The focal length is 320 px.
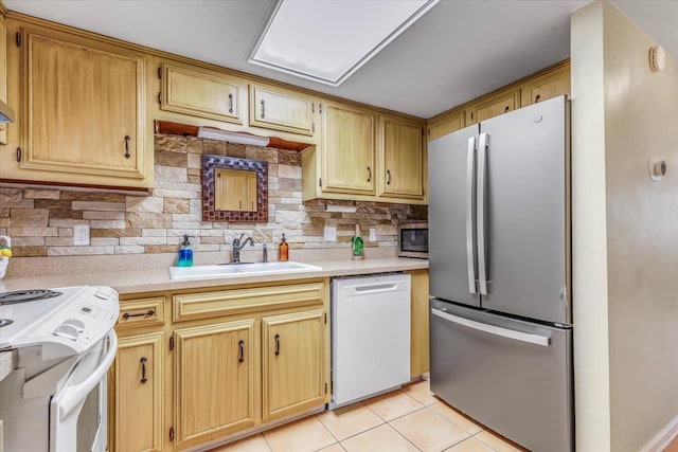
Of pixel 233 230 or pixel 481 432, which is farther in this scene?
pixel 233 230

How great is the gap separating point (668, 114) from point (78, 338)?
2.85m

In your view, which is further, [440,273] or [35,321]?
[440,273]

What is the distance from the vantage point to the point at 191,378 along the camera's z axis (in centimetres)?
158

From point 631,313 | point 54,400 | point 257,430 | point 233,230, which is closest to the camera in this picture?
point 54,400

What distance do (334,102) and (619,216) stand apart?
1.83m

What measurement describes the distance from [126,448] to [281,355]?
0.77 m

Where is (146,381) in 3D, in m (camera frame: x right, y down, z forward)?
(-0.88, 0.71, 1.48)

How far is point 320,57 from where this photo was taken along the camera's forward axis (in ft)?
5.67

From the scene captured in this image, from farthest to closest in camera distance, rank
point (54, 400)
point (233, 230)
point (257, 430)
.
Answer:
point (233, 230) → point (257, 430) → point (54, 400)

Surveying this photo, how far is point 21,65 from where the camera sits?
1.51m

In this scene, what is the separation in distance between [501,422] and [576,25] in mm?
2008

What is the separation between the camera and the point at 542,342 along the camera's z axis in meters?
1.52

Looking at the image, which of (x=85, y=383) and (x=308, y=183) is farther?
(x=308, y=183)

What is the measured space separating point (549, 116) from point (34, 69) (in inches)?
95.5

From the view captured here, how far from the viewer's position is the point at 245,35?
1.67 metres

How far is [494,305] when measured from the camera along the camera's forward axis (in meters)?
1.74

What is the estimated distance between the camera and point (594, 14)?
1.45 meters

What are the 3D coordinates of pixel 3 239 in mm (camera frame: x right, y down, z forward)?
(-1637, 67, 1585)

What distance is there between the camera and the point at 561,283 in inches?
57.7

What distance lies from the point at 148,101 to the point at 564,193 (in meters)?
2.16

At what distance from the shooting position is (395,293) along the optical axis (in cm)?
221

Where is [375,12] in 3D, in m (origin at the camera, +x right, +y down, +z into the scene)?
(0.15, -0.89, 1.34)
